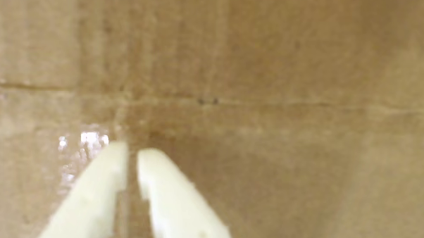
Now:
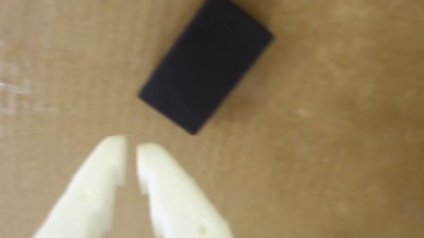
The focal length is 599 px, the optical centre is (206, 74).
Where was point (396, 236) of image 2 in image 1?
out of view
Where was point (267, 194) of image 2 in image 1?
out of view
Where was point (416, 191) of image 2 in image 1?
out of view
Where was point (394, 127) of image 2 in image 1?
out of view
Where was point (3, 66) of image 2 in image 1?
out of view
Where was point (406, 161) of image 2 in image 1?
out of view
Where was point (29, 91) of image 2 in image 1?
out of view
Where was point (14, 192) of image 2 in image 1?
out of view
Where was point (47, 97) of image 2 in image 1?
out of view
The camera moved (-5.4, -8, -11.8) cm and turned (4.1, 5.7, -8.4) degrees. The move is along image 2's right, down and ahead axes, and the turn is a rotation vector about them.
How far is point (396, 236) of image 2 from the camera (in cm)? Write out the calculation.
Same point in image 1: out of view, so can't triangulate
Estimated depth ≈ 21.0 cm
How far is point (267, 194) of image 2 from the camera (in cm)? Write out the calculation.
Same point in image 1: out of view, so can't triangulate
Estimated depth ≈ 20.2 cm
